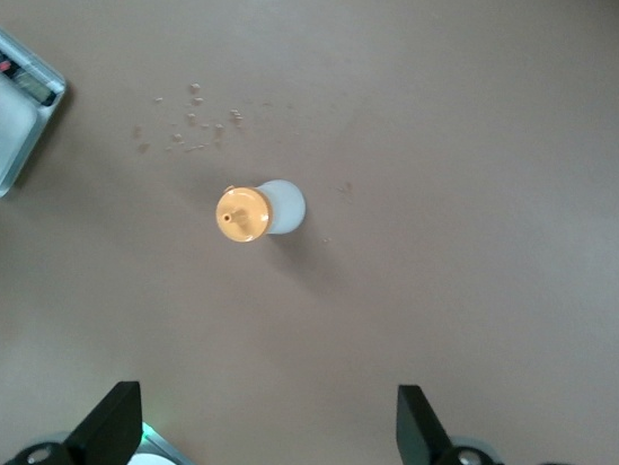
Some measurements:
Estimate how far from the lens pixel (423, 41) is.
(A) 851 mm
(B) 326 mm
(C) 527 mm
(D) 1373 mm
C

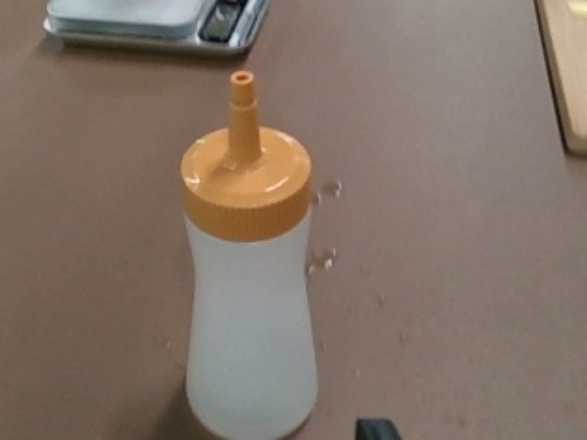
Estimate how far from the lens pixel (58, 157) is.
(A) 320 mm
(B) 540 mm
B

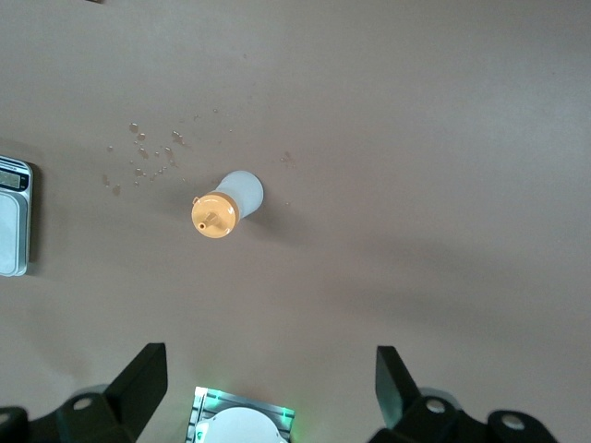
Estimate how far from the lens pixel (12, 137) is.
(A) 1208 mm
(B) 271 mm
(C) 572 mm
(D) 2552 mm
C

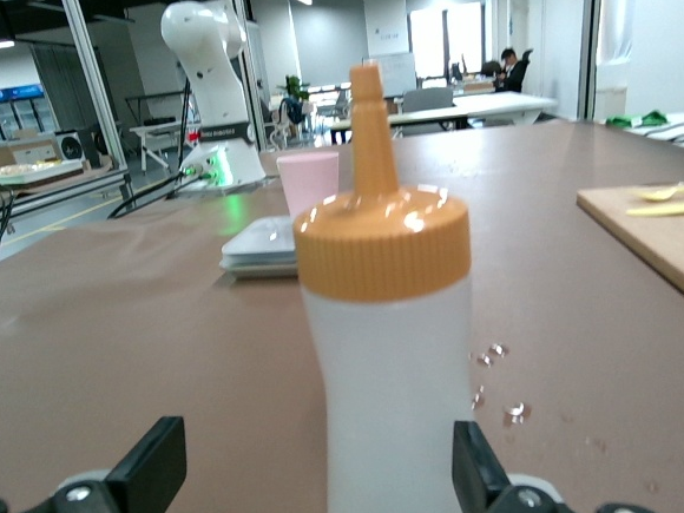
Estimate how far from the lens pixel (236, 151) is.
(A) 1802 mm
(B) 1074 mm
B

